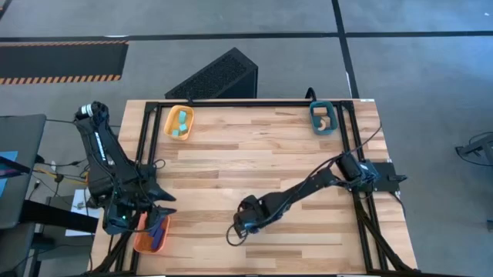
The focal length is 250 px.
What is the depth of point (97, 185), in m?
0.67
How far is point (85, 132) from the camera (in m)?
0.70
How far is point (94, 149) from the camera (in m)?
0.70
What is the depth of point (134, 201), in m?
0.73
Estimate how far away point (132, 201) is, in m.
0.73
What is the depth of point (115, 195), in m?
0.69
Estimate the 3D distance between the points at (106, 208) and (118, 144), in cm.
26.2
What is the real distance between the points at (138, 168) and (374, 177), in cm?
87.8
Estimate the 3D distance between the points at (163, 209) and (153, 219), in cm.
6.4
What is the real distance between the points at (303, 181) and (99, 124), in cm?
63.6
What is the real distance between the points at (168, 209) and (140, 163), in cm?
27.0
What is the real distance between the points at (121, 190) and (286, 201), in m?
0.47
